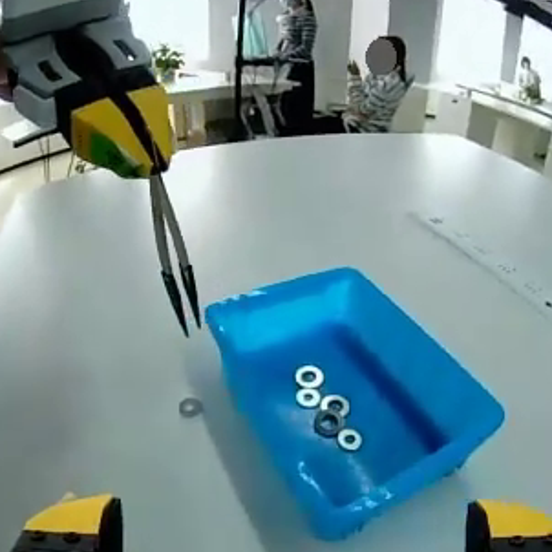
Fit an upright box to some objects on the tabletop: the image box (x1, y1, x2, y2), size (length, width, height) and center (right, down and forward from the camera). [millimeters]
1. blue plastic bin: [207, 269, 504, 539], [173, 127, 53], [41, 69, 230] mm

